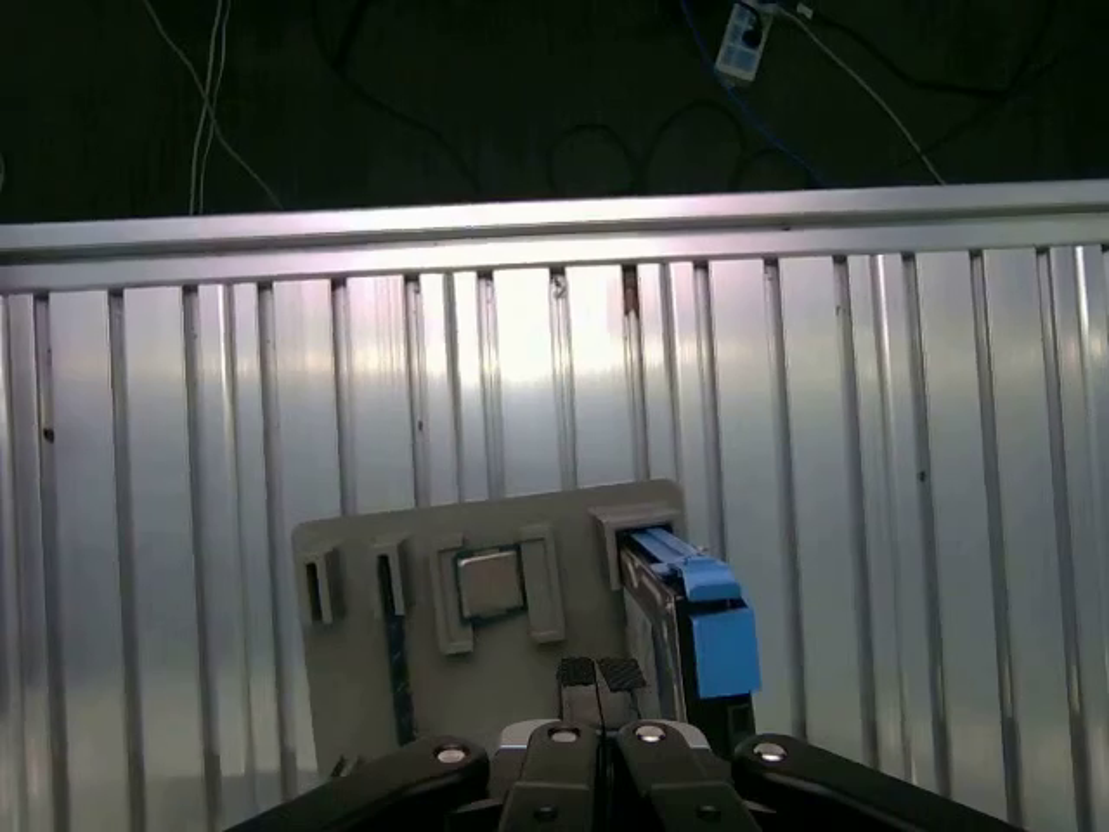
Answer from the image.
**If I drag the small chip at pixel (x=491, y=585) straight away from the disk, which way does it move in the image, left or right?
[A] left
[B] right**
[A]

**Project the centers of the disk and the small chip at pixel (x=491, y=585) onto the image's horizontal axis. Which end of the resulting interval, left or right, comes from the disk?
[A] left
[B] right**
[B]

